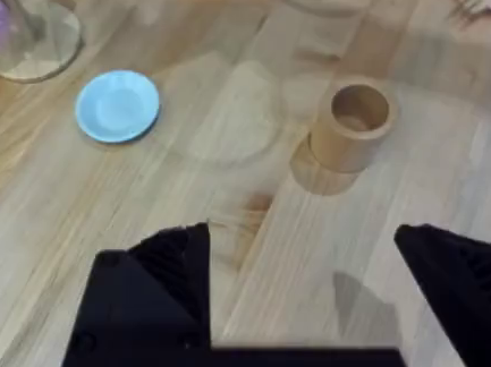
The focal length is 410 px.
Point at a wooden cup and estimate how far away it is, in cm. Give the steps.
Pixel: (357, 109)
Endpoints: (324, 167), (375, 83)
Apparent size = sqrt((375 - 324)**2 + (167 - 83)**2) = 98 px
Actual size ~ 7.7 cm
Distance from the camera = focal length * actual size / apparent size = 410 * 7.7 / 98 = 32.2 cm
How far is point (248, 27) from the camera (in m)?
0.43
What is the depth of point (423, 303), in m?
0.32
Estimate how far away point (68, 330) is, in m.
0.32
